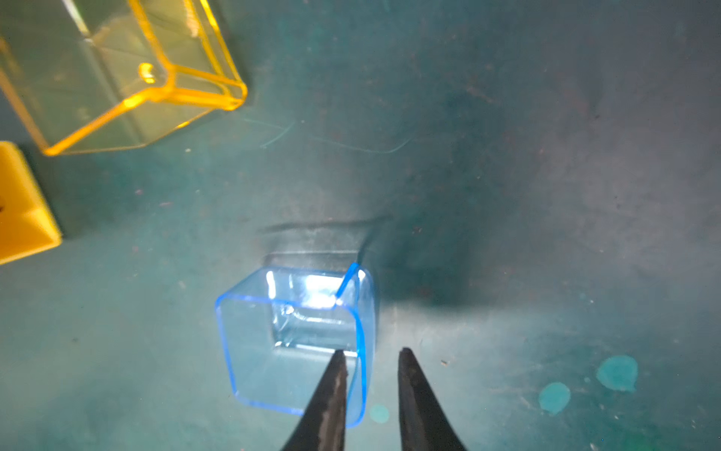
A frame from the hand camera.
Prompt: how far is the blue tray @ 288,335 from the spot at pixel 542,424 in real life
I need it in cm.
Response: 13.2 cm

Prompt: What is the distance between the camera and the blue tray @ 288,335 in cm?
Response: 12.7 cm

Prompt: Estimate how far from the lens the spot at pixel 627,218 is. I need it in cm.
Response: 9.5 cm

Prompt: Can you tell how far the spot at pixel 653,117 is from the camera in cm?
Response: 8.5 cm

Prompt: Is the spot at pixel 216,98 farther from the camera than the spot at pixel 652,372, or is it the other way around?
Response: The spot at pixel 652,372

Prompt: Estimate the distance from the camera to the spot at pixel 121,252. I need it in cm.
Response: 12.8 cm

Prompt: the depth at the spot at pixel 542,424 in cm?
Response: 12.5 cm

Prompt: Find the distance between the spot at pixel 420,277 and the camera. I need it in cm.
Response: 11.2 cm

